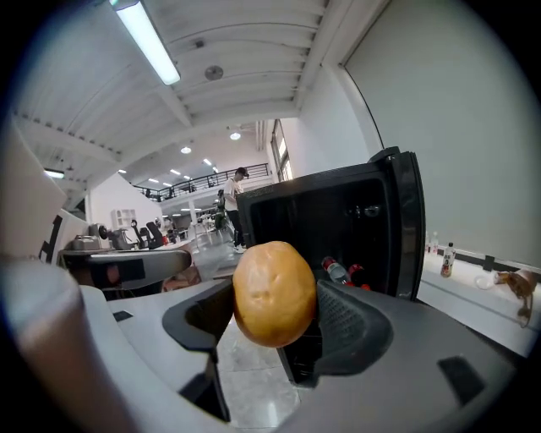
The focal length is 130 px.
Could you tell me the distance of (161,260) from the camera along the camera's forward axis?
4.26 inches

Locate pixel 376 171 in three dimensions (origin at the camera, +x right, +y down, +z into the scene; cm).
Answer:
(22.1, -9.7, 22.0)

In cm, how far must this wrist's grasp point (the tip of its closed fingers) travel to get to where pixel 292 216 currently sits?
52.6

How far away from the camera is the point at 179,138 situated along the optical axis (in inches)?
75.01

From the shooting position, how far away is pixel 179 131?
5.902 ft

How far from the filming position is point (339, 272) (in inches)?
17.38

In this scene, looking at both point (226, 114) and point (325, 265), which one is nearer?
point (325, 265)

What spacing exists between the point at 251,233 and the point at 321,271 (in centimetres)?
43.9

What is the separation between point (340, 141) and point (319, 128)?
1.803ft

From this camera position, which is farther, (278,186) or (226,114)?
(226,114)

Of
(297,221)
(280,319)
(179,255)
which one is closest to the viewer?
(280,319)

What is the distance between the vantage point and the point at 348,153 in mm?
1273

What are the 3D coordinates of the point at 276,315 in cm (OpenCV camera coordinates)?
(0.3, 6.0, 6.6)

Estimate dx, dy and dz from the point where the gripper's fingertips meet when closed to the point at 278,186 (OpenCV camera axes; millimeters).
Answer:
(21, -126, 197)

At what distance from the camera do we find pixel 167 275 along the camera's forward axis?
113 millimetres

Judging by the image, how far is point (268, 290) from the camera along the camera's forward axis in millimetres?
72

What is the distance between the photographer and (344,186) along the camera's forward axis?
26.4 cm

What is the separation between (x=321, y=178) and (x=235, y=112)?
2.607 metres

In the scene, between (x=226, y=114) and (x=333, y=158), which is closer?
(x=333, y=158)

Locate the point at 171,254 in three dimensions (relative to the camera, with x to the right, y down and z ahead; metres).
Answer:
(-0.111, 0.041, 0.116)

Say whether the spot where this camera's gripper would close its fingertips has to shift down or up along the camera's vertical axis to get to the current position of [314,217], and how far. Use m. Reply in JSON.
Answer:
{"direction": "up", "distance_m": 0.049}

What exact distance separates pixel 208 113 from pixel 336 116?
215.6 centimetres

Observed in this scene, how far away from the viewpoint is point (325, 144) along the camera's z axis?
5.453ft

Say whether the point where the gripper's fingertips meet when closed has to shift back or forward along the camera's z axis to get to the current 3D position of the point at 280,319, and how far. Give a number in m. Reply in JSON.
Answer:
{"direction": "back", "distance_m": 0.041}

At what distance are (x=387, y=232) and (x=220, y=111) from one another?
112.33 inches

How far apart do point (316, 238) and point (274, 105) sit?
2.675 m

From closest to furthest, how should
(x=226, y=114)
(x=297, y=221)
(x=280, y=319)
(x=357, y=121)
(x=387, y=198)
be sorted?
(x=280, y=319) → (x=387, y=198) → (x=297, y=221) → (x=357, y=121) → (x=226, y=114)
